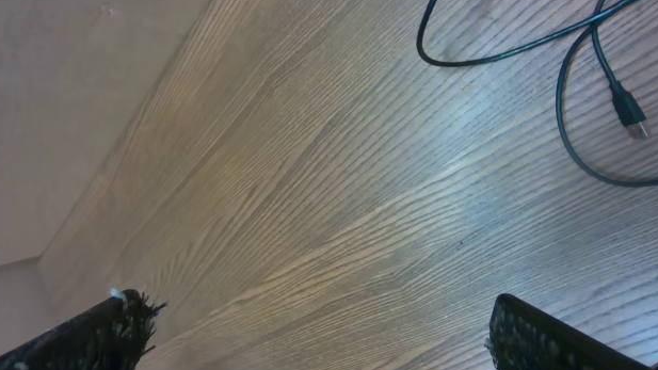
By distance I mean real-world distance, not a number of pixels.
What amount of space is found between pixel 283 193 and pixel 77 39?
0.332 metres

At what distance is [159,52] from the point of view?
1.728ft

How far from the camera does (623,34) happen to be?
278 mm

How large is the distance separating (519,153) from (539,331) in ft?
0.954

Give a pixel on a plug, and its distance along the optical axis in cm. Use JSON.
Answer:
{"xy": [628, 108], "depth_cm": 28.0}

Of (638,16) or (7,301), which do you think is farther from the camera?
(7,301)

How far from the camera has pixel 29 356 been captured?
6.0 centimetres

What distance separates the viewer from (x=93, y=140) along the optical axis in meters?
0.623

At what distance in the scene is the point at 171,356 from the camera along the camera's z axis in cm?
67.6

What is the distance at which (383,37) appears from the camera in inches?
14.73

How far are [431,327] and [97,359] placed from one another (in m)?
0.386

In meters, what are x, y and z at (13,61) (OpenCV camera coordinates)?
(-0.390, -0.153, 0.418)

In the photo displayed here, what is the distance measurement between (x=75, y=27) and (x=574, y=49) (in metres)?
0.546

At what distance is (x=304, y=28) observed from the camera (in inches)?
16.56

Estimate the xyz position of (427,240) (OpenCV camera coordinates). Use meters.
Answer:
(0.108, 0.061, 0.383)

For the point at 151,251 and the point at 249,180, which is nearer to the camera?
the point at 249,180

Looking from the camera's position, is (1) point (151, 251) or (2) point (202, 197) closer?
(2) point (202, 197)

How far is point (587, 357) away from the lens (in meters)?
0.063
